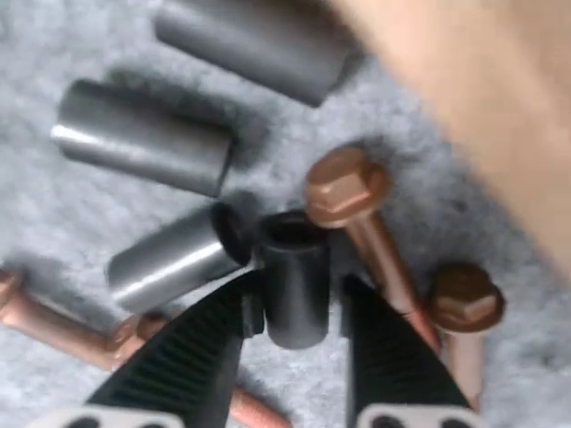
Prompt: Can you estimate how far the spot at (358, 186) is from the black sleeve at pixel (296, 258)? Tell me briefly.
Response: Roughly 22 millimetres in a straight line.

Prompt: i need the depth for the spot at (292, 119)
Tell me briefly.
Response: 97 millimetres or so.

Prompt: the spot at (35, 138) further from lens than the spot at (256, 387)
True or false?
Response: False

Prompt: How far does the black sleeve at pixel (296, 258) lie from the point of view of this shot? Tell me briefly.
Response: 95 millimetres.

